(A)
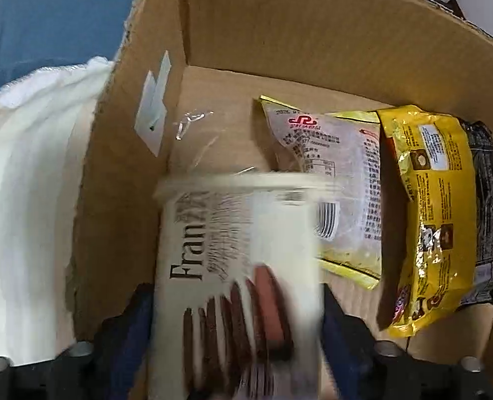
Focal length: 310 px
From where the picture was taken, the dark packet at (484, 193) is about 18.2 centimeters away.
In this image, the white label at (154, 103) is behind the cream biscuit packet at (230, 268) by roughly 4.4 centimeters.
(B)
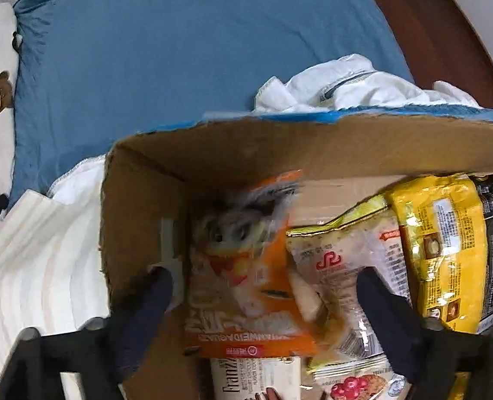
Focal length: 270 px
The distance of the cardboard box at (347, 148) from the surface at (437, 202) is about 9.6 centimeters.
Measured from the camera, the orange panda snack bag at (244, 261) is 16.2 centimeters away.
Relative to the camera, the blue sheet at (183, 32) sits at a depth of 60.0 centimeters.
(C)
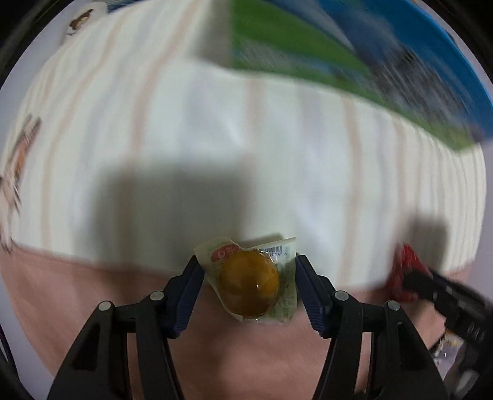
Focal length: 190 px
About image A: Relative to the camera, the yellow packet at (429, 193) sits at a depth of 17.8 centimeters.
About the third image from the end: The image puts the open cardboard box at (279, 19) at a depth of 14.8 centimeters.
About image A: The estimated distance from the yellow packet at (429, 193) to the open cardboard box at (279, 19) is 14.2 centimeters.
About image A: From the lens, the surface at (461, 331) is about 20.6 centimeters away.
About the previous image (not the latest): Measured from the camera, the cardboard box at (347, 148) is 11.7 centimeters away.
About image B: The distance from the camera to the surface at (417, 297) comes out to 14.9 centimeters.
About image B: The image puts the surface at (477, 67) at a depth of 97.7 centimeters.
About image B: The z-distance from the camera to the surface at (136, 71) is 60.3 centimeters.
